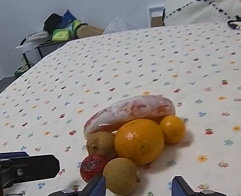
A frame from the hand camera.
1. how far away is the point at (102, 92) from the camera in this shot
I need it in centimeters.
Approximately 32.8 centimeters.
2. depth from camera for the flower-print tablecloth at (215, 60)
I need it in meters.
Roughly 0.325 meters.
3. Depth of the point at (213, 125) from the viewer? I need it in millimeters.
The depth is 216 millimeters.
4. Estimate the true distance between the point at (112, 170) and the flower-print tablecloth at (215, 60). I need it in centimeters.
I get 22.9 centimeters.
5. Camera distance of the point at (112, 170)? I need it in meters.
I'd estimate 0.174 meters.
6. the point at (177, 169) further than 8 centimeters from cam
Yep
